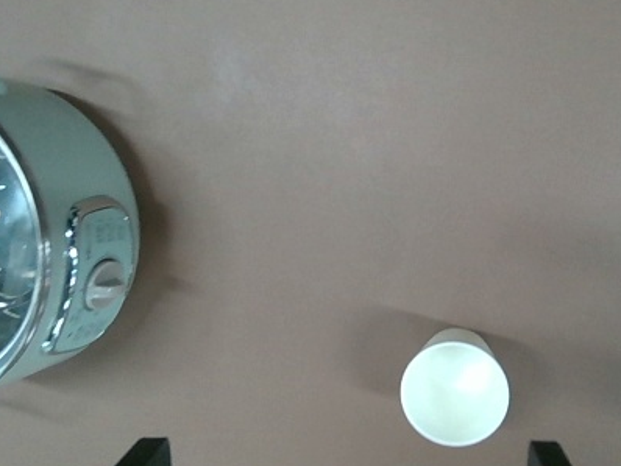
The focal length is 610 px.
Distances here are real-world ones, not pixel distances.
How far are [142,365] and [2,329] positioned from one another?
0.121 metres

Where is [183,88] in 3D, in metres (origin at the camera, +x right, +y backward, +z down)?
(-0.105, -0.527, -0.122)

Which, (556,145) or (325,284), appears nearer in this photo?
(556,145)

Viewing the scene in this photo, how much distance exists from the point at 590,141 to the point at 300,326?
28.4cm

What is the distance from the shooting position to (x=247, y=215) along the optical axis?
0.527 m

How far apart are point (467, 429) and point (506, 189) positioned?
7.46 inches

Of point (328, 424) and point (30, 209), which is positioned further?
point (328, 424)

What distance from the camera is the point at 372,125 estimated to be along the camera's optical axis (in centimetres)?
49.3

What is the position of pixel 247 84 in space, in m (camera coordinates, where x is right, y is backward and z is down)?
(-0.050, -0.514, -0.123)

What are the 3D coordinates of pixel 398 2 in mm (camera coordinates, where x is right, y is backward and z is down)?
(71, -477, -183)

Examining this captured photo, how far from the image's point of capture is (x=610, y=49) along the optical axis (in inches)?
17.40

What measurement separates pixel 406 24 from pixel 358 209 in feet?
0.503

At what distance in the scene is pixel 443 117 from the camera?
18.82 inches

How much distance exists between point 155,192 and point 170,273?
0.236 feet

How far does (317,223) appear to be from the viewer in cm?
51.4

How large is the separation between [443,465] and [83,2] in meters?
0.501

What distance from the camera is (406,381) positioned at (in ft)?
1.401

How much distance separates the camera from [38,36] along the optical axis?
553 mm

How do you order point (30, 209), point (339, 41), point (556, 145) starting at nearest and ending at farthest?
point (30, 209)
point (556, 145)
point (339, 41)

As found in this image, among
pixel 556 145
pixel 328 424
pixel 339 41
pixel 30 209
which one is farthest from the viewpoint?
pixel 328 424

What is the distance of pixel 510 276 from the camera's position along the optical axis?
1.572ft

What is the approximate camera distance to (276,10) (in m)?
0.501

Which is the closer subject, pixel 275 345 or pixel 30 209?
pixel 30 209
